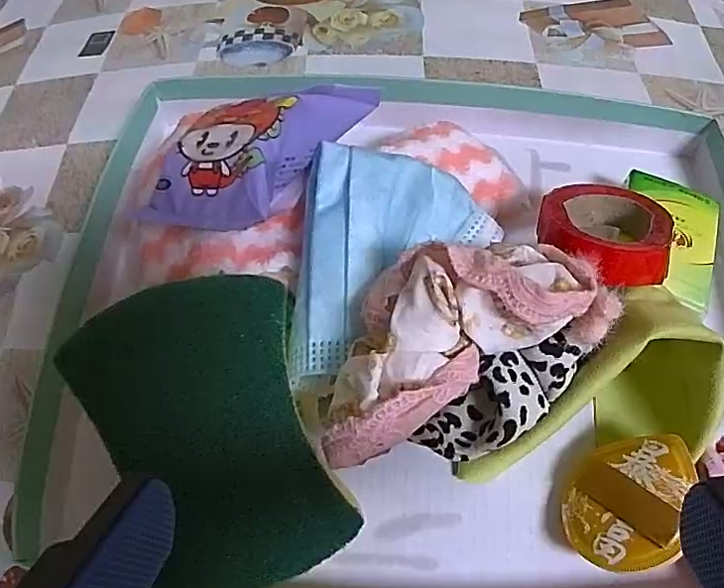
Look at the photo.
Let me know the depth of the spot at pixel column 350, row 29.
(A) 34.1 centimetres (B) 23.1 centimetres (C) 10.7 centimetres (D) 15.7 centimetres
(A) 34.1 centimetres
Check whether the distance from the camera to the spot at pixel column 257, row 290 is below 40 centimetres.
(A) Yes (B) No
(A) Yes
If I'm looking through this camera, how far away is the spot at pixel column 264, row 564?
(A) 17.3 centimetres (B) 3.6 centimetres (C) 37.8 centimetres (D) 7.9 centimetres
(A) 17.3 centimetres
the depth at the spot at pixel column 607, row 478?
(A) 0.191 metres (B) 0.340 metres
(A) 0.191 metres
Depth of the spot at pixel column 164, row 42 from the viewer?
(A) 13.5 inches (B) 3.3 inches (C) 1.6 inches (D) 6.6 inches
(A) 13.5 inches
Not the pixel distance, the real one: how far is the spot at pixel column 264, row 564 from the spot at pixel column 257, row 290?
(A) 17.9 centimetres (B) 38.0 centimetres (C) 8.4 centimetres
(C) 8.4 centimetres
